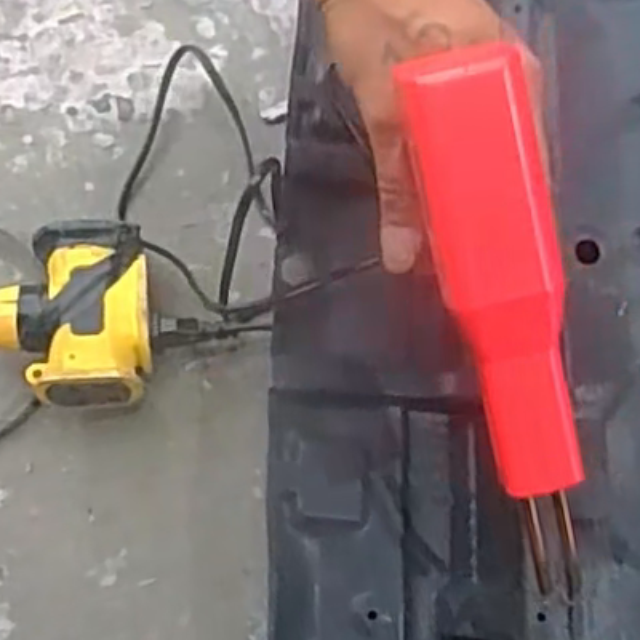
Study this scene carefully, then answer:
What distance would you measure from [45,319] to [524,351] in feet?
0.773

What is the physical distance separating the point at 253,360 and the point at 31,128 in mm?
185

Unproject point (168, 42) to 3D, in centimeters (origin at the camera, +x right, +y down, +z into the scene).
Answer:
(-8.6, -15.8, 56.6)

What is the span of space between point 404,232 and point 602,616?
7.42 inches

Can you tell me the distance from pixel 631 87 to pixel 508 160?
181 mm

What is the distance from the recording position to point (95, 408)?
504mm

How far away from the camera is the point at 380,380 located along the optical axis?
0.472 meters

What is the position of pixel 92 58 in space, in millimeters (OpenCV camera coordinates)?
(-129, -148, 566)

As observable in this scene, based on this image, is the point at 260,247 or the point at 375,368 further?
the point at 260,247

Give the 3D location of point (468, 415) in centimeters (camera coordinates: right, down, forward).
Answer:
(7.2, 4.7, 47.5)

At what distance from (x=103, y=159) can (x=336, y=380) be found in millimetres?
190

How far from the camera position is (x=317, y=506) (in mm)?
451

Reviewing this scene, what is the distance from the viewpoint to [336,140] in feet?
1.649

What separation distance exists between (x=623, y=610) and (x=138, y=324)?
0.259 meters

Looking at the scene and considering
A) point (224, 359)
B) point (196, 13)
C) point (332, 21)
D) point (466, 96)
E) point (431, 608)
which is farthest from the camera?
point (196, 13)

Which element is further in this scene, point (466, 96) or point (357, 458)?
point (357, 458)

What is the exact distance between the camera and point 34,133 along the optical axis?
55.3cm

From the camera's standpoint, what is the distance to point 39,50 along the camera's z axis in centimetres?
56.9

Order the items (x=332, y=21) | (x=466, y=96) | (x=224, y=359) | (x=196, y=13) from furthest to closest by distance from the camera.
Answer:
1. (x=196, y=13)
2. (x=224, y=359)
3. (x=332, y=21)
4. (x=466, y=96)

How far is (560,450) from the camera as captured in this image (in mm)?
359

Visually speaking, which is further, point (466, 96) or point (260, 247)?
point (260, 247)

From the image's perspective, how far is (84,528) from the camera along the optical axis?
0.486 metres

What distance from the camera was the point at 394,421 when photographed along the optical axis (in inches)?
18.54
